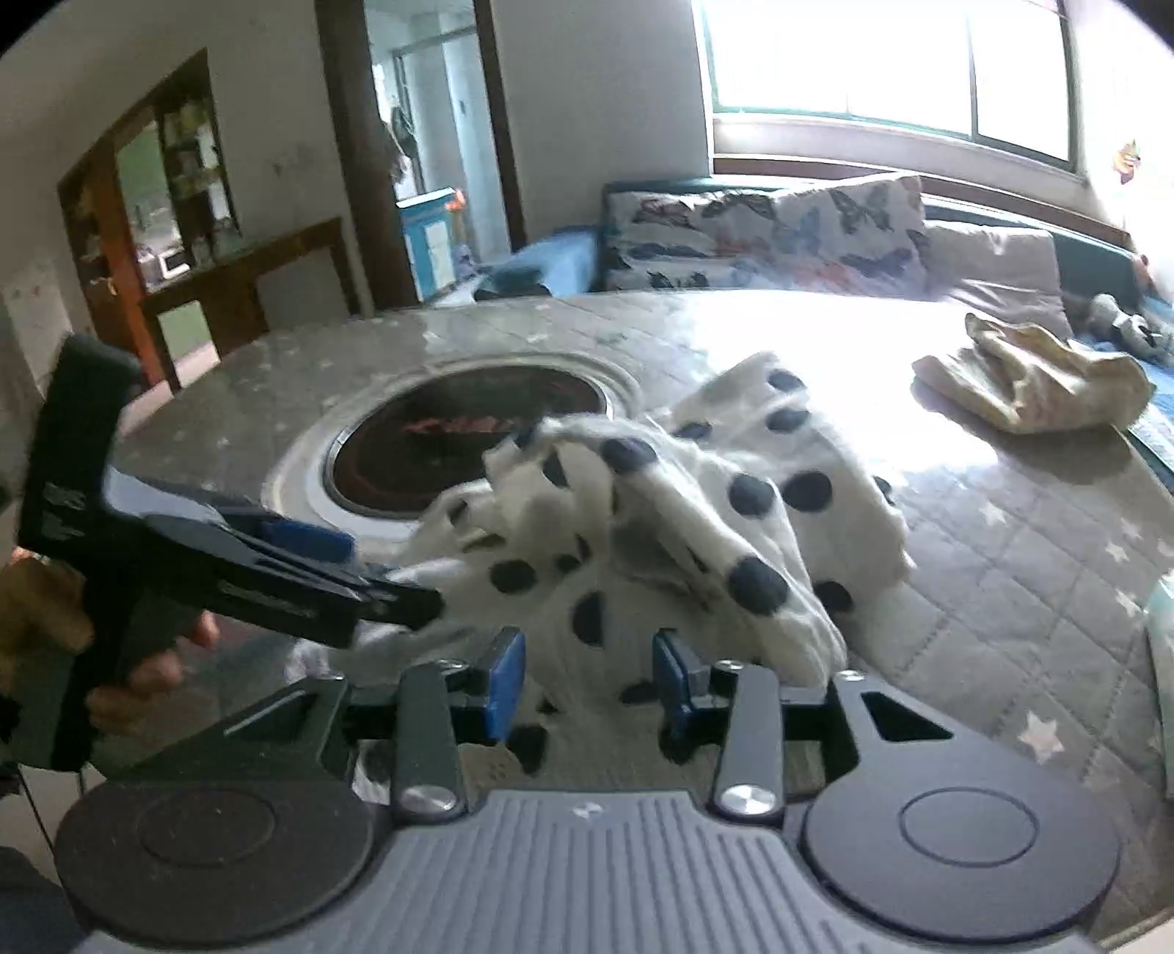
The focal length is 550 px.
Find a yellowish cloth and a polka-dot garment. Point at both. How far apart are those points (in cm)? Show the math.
Yellowish cloth: pixel (1021, 379), depth ≈ 33.9 cm
Polka-dot garment: pixel (601, 531), depth ≈ 22.2 cm
Gap in the image plane ≈ 37.3 cm
Depth gap = 33.9 - 22.2 = 11.7 cm
Distance = √(gap in the image plane² + depth gap²) = √(37.3² + 11.7²) = 39.1 cm
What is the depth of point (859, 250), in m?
1.534
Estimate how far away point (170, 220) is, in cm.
317.0
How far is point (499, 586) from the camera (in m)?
0.263
